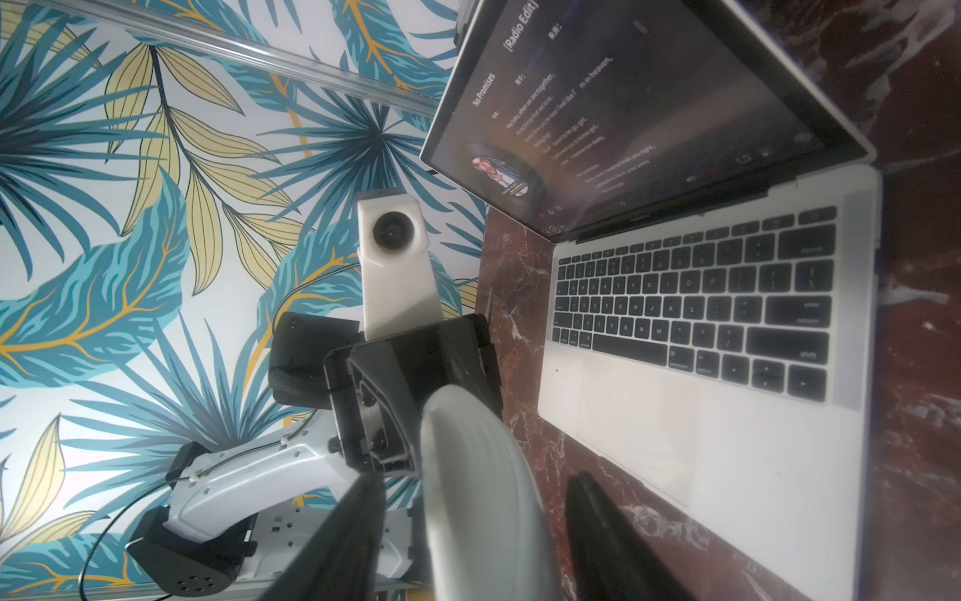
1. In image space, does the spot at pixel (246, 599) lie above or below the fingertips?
below
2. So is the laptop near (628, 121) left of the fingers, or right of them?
right
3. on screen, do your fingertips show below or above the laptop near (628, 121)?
below
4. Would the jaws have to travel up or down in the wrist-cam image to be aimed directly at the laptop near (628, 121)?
up
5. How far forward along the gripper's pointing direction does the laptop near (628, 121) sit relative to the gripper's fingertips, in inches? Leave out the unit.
7.1
